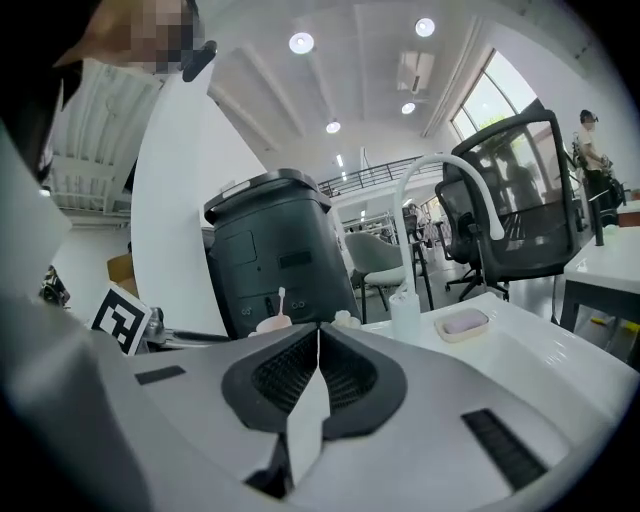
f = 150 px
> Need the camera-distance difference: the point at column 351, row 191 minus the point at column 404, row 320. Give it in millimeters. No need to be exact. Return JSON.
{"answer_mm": 5369}
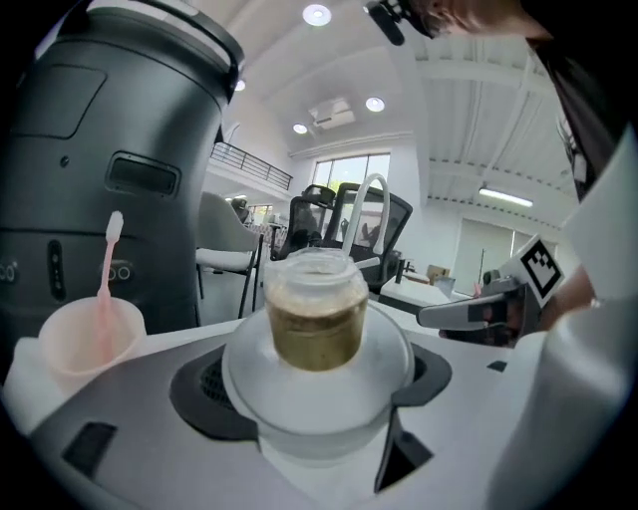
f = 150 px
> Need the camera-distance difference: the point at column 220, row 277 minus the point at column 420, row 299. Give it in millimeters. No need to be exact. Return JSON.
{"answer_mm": 1032}
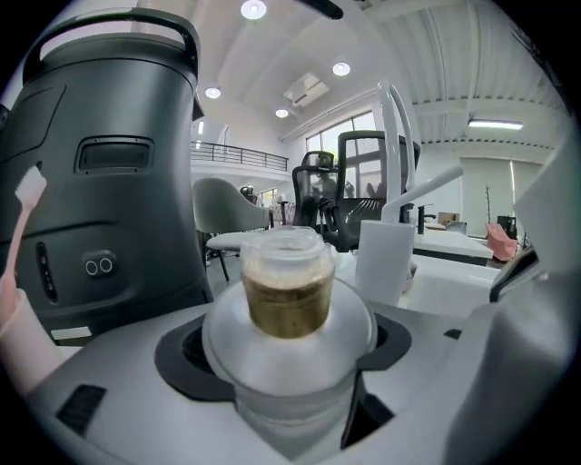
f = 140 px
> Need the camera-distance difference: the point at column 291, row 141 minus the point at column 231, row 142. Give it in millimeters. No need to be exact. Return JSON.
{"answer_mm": 1287}
